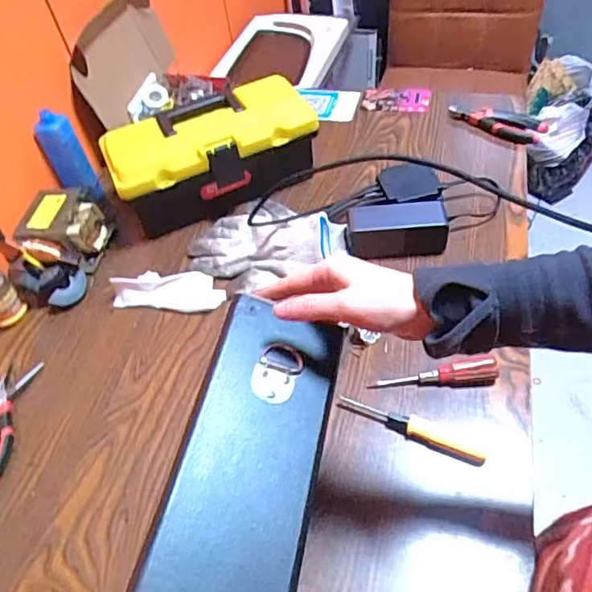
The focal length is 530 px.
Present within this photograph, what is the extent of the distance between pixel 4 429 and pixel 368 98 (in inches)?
29.62

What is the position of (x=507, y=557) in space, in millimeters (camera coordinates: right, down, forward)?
(189, 233, 475)

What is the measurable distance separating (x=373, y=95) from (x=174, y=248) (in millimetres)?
461

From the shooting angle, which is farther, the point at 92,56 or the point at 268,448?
the point at 92,56

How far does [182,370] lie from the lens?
63.4 cm

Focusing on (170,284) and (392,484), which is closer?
(392,484)

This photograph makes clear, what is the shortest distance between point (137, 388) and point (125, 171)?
0.912 feet

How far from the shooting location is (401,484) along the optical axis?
21.18 inches

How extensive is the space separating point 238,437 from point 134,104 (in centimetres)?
72.9

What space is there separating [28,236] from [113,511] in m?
0.37

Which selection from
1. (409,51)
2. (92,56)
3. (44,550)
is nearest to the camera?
(44,550)

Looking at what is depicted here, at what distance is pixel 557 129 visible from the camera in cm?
159.5

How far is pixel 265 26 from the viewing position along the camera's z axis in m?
1.26

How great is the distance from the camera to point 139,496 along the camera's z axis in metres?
0.54

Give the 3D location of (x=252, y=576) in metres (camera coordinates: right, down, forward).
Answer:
(-0.025, 0.160, 0.305)

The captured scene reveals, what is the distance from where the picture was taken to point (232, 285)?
2.283ft

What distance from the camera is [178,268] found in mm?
737

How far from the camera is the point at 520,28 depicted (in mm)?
1368

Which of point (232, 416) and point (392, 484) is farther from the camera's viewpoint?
point (392, 484)

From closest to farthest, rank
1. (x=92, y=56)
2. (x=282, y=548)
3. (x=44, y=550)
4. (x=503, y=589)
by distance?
1. (x=282, y=548)
2. (x=503, y=589)
3. (x=44, y=550)
4. (x=92, y=56)

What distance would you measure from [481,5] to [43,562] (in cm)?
143.2

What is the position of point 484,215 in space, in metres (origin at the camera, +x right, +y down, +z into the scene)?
(0.260, -0.111, 0.735)

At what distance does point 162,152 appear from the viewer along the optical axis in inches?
28.02
